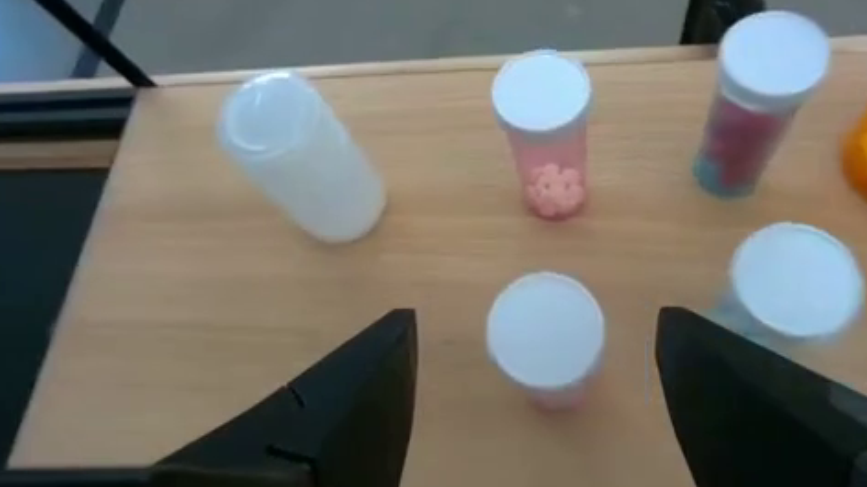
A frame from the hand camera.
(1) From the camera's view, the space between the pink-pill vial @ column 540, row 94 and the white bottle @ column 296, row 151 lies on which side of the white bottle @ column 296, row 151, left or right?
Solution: right
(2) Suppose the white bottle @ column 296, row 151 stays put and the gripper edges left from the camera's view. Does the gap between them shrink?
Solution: yes
